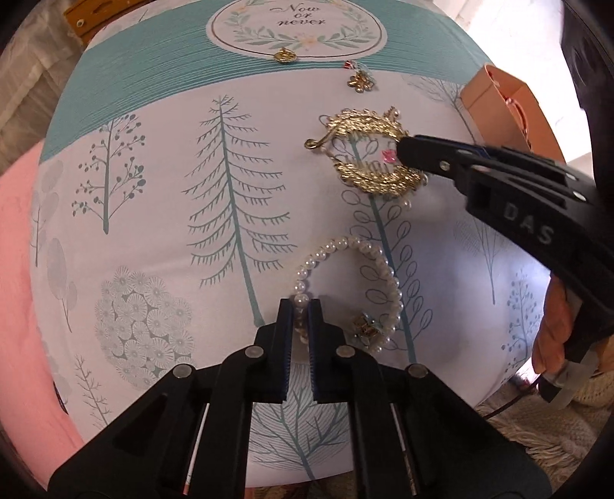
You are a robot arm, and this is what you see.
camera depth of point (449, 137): 6.2 inches.
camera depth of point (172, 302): 4.9 inches.
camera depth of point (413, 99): 6.3 inches.
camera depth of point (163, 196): 5.2 inches.
